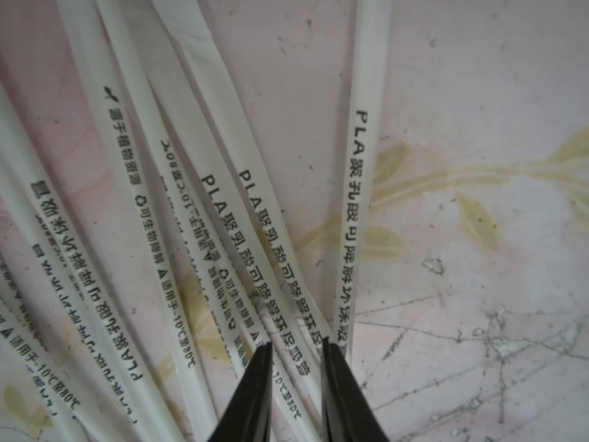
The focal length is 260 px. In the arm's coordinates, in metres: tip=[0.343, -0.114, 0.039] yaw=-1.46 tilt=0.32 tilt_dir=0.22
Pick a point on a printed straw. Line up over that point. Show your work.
Printed straw: pixel (296, 305)
Spot straight below the gripper: (300, 327)
Offset right in the image ≈ -0.002 m
Offset up in the image ≈ 0.010 m
Image right, in the arm's axes = (cos(yaw), sin(yaw)) = (cos(-1.46), sin(-1.46)) = (0.111, -0.994)
Image up, in the arm's axes = (-sin(yaw), cos(yaw)) = (0.994, 0.111)
Move = offset right * image right + offset up * image up = -0.002 * (0.111, -0.994) + 0.010 * (0.994, 0.111) = (0.010, 0.003) m
New position = tip + move = (0.343, -0.114) + (0.010, 0.003) = (0.353, -0.111) m
Distance to move = sqrt(0.010^2 + 0.003^2) = 0.010 m
Lined up before the move (within 0.02 m)? 0.010 < 0.02, so yes
